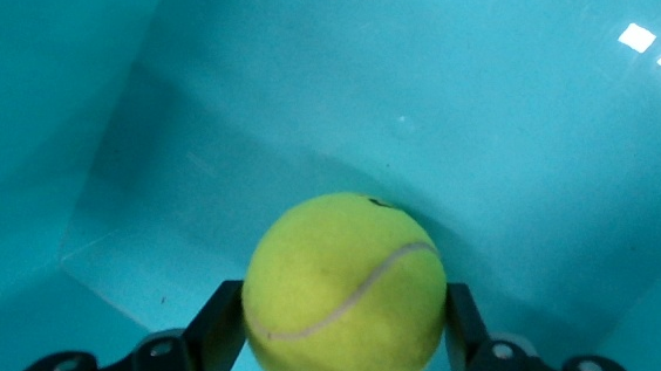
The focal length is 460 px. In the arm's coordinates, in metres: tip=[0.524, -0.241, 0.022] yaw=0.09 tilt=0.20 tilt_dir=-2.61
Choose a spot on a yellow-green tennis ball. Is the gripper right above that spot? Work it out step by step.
Yellow-green tennis ball: pixel (345, 287)
Going straight down, the gripper lands at: (348, 302)
Error right in the picture ≈ 0.007 m
Error up in the picture ≈ 0.022 m
Picture right, in the arm's axes = (cos(yaw), sin(yaw)) = (cos(0.09), sin(0.09)) = (0.996, 0.090)
Picture up, in the arm's axes = (-sin(yaw), cos(yaw)) = (-0.090, 0.996)
Move = error right × picture right + error up × picture up = 0.007 × (0.996, 0.090) + 0.022 × (-0.090, 0.996) = (0.005, 0.023) m
New position = tip + move = (0.524, -0.241) + (0.005, 0.023) = (0.529, -0.218) m
Length of the move = √(0.005² + 0.023²) = 0.024 m
Lined up (within 0.02 m)? 0.024 ≥ 0.02, so no
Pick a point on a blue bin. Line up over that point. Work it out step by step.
Blue bin: pixel (498, 45)
Going straight down, the gripper lands at: (348, 302)
Error right in the picture ≈ 0.050 m
Error up in the picture ≈ 0.091 m
Picture right, in the arm's axes = (cos(yaw), sin(yaw)) = (cos(0.09), sin(0.09)) = (0.996, 0.090)
Picture up, in the arm's axes = (-sin(yaw), cos(yaw)) = (-0.090, 0.996)
Move = error right × picture right + error up × picture up = 0.050 × (0.996, 0.090) + 0.091 × (-0.090, 0.996) = (0.042, 0.095) m
New position = tip + move = (0.524, -0.241) + (0.042, 0.095) = (0.566, -0.146) m
Length of the move = √(0.042² + 0.095²) = 0.104 m
Lined up before the move (within 0.02 m)? 0.104 ≥ 0.02, so no
